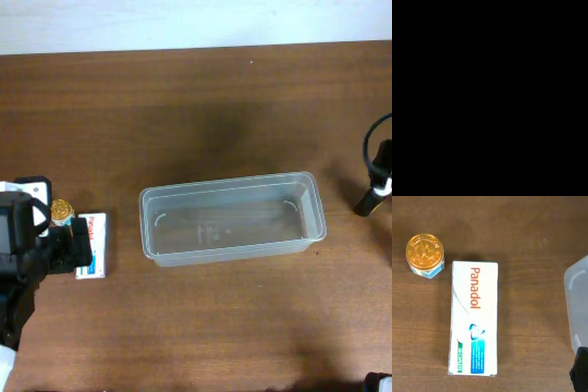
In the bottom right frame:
(1) how long is the thing, the white Panadol box at column 473, row 317
Solution: Based on the photo, the length of the white Panadol box at column 473, row 317 is estimated at 119 mm.
(2) Do you know how wide the white Panadol box at column 473, row 317 is?
Solution: A grasp on the white Panadol box at column 473, row 317 requires a jaw opening of about 48 mm.
